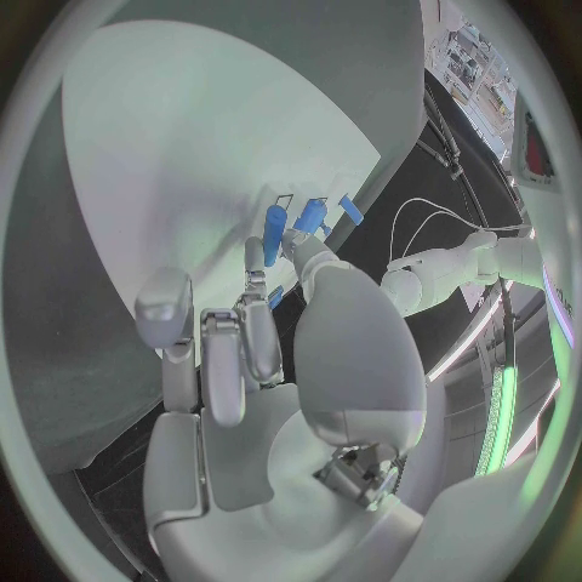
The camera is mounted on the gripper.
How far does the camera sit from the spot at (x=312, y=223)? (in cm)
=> roughly 14.7 centimeters
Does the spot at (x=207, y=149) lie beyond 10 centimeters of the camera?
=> nope
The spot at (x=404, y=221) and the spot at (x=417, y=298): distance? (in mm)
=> roughly 484 millimeters
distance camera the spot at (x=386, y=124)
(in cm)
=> roughly 16.1 centimeters
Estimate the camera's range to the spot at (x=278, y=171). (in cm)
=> roughly 10.9 centimeters
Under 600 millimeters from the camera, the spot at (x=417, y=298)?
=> yep
